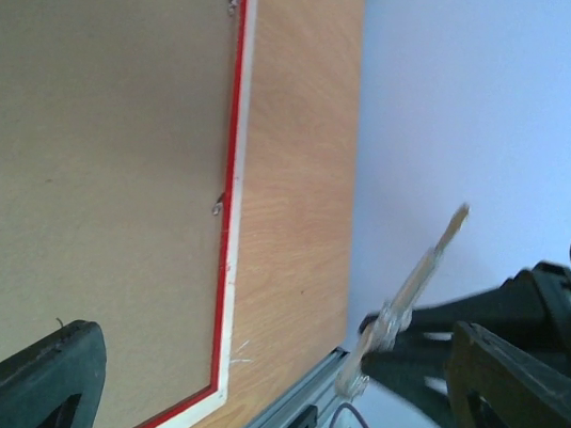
Q1. Depth check: which is nearer the camera, the spot at (505,267) or the spot at (50,342)?
A) the spot at (505,267) B) the spot at (50,342)
A1. B

Q2. What's the distance from my viewpoint to the spot at (205,379)?
A) 17.0 cm B) 68.2 cm C) 34.0 cm
A2. C

Q3. What's farther from the viewpoint: the spot at (533,373) or the spot at (132,91)?
A) the spot at (132,91) B) the spot at (533,373)
A3. A

Q4. Which one is deeper in the image, the spot at (228,137) or the spot at (345,95)?
A) the spot at (228,137) B) the spot at (345,95)
A4. B

Q5. Estimate, in the real 3D scene, the distance from the spot at (228,137) to the spot at (505,267).
A) 55.2 cm B) 102.5 cm
A5. A

